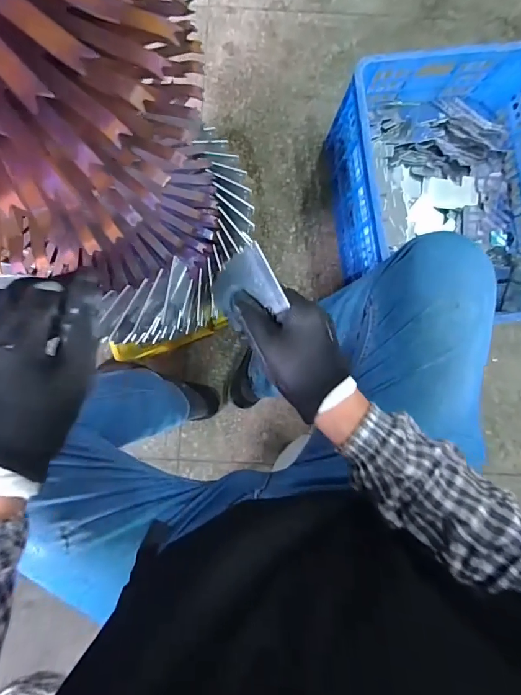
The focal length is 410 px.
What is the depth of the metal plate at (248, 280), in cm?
42.1
